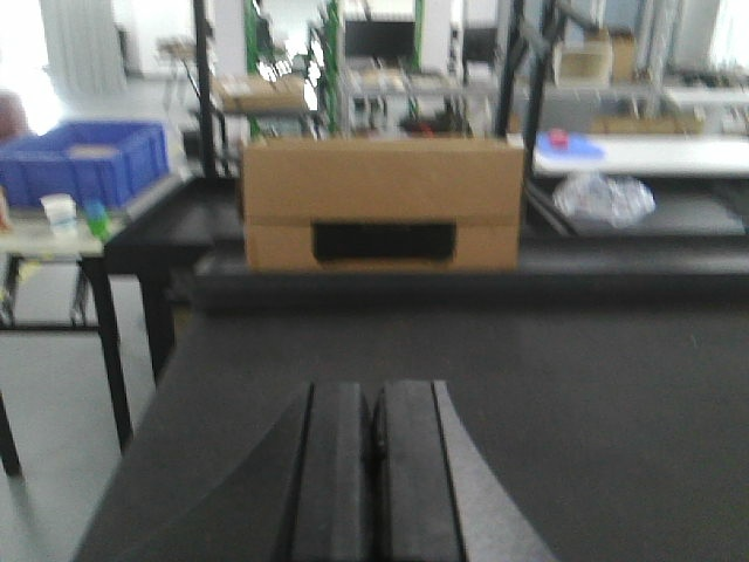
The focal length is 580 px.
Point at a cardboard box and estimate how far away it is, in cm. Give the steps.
Position in the image: (363, 187)
Endpoints: (246, 204), (519, 204)
Span in pixels = 519 - 246 = 273 px
Physical span ≈ 44.2 cm
Distance = focal length × physical span / span in pixels = 580 × 44.2 / 273 = 93.9 cm
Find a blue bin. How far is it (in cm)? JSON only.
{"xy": [38, 164], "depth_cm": 141.6}
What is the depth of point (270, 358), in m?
0.862
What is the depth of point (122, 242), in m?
1.325
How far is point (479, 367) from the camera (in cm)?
84.7
